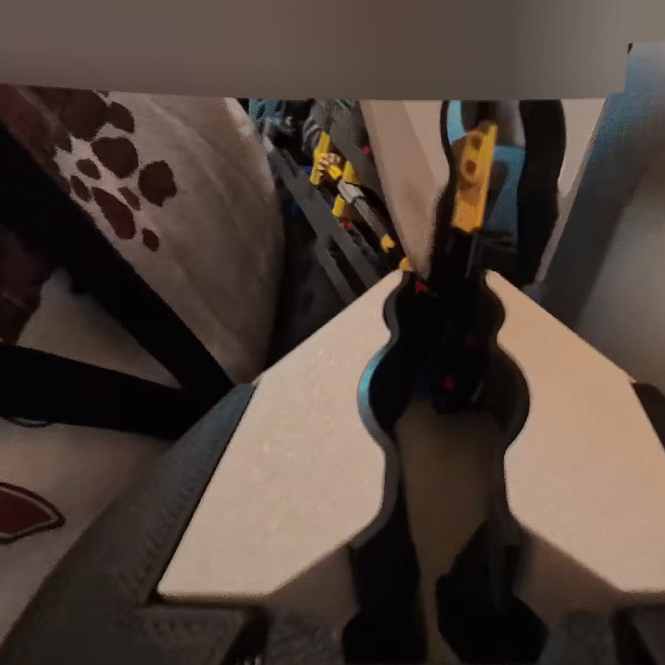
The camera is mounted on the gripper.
### Estimate depth: the spot at column 136, row 451. (in meters) Number only.
0.19

### Could you estimate how far the spot at column 126, row 168 is from the camera, in meters? Number only.
0.20

### What's the depth of the spot at column 508, row 124 in this frame, in meters? Number only.
0.16

### Seen from the camera, which is farther off, the spot at column 9, row 174 or the spot at column 365, row 526?
spot at column 9, row 174

### The spot at column 508, row 124 from the spot at column 365, row 526, distance, in meters? Number only.
0.13

### Distance of the spot at column 587, row 389 from the lens, in meters? Number only.
0.09

### How far away from the viewer does the spot at column 516, row 140 sit, in meters? Number only.
0.16

